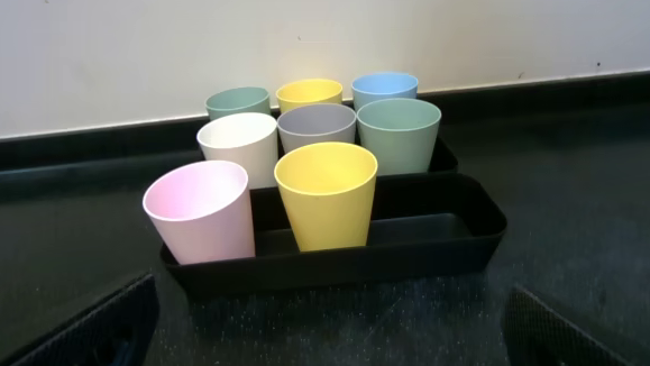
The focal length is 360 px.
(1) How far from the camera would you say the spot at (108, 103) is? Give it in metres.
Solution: 0.551 m.
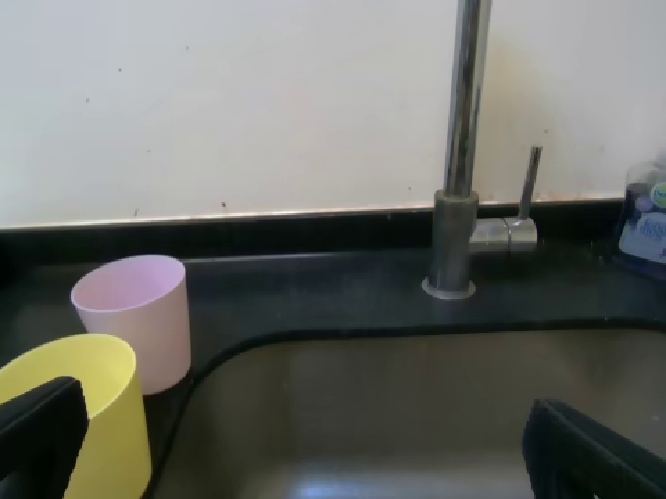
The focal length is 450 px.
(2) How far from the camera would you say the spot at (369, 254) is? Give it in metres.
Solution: 0.455 m.
